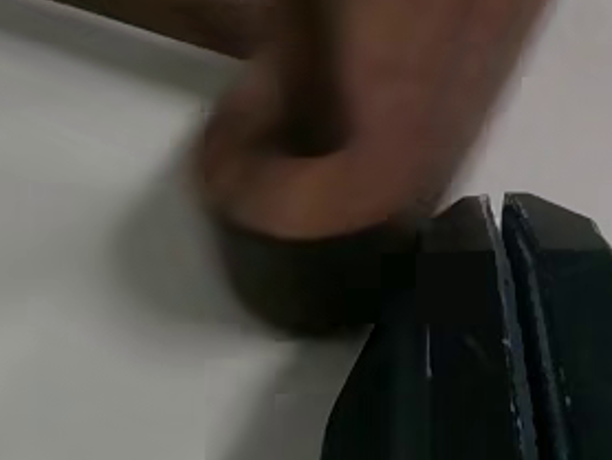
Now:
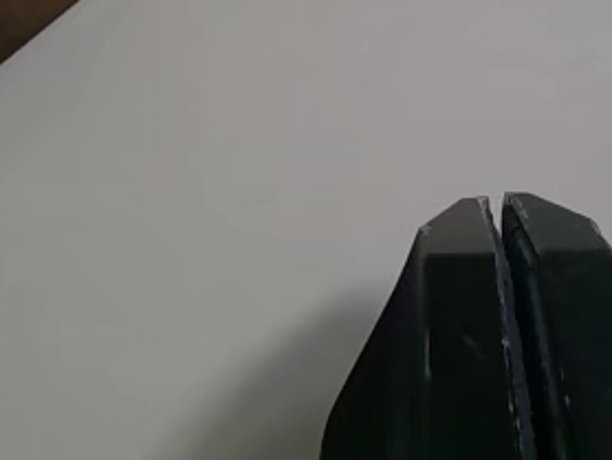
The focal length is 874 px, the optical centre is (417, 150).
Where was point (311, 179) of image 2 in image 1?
hidden
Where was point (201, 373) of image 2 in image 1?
out of view
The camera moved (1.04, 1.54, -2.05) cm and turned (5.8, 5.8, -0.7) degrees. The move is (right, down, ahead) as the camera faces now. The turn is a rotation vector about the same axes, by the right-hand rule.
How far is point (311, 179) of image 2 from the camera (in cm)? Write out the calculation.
Match in image 1: hidden, so can't triangulate
Depth by eye ≈ 13.0 cm
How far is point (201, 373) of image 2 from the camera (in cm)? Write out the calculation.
Match in image 1: out of view, so can't triangulate
Depth by eye ≈ 10.5 cm
